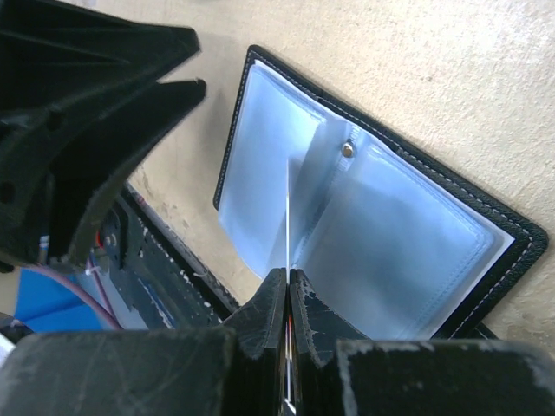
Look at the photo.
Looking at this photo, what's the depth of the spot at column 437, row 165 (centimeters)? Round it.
Approximately 13 centimeters.

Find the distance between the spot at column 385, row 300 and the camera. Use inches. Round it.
6 inches from the camera.

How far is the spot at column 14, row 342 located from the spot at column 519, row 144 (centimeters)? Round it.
About 18 centimeters apart.

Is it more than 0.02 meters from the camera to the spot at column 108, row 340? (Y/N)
Y

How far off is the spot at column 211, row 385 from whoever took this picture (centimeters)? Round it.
Estimated at 3 centimeters.

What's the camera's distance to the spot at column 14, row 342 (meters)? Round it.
It's about 0.14 meters away.

